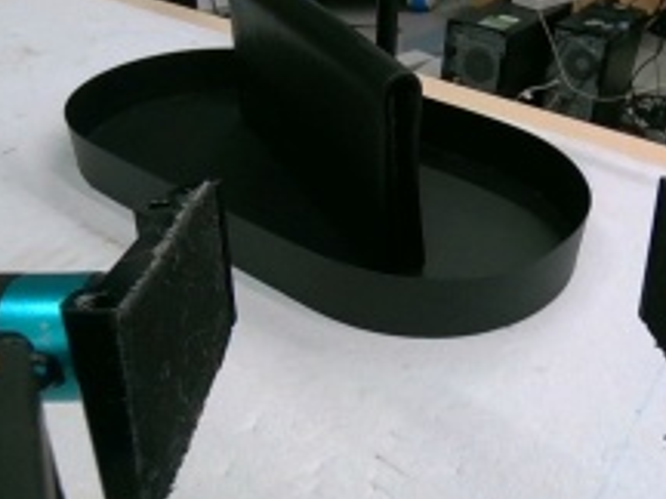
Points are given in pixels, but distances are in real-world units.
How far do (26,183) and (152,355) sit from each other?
0.318 metres

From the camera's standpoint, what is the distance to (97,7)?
0.632 meters

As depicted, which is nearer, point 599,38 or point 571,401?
point 571,401

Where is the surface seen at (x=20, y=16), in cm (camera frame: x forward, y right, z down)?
(60.5, -27.0, -20.2)

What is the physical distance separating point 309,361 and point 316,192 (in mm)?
113

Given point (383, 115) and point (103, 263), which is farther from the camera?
point (103, 263)

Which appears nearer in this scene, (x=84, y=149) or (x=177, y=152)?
(x=84, y=149)

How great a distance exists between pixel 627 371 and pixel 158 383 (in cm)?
21.2

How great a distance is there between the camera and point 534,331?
0.264 metres

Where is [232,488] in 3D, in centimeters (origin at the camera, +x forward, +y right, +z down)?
(20.8, -3.0, 7.4)

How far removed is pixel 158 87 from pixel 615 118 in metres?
1.660

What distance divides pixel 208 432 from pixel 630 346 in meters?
0.164

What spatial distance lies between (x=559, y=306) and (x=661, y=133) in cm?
182.8

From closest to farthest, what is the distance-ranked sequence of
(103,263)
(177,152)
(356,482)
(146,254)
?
(146,254)
(356,482)
(103,263)
(177,152)

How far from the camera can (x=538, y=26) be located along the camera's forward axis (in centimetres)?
162.4

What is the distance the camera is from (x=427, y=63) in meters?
1.942

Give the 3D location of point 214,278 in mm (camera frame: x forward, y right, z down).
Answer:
(106, -18, 5)

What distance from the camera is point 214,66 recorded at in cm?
44.6

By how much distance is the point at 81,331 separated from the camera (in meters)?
0.075

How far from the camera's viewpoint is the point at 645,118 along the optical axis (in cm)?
192.0

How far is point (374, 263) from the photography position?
0.295 metres

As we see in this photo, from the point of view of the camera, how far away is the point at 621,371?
24.6 centimetres

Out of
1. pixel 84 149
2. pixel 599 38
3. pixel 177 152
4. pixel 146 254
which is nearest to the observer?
pixel 146 254
